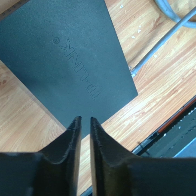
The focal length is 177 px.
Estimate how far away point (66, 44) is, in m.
0.15
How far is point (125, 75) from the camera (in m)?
0.20
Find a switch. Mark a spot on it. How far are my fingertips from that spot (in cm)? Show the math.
Where the fingertips would meet: pixel (85, 122), depth ≈ 14.9 cm
Switch: pixel (61, 61), depth ≈ 16.1 cm
Forward = object depth - fingertip depth = 16.1 - 14.9 = 1.2 cm
Right of the fingertips ≈ -2.2 cm
Down from the fingertips ≈ -5.4 cm
Total distance = sqrt(forward^2 + right^2 + down^2) = sqrt(1.2^2 + (-2.2)^2 + (-5.4)^2) = 6.0 cm
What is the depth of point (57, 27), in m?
0.14
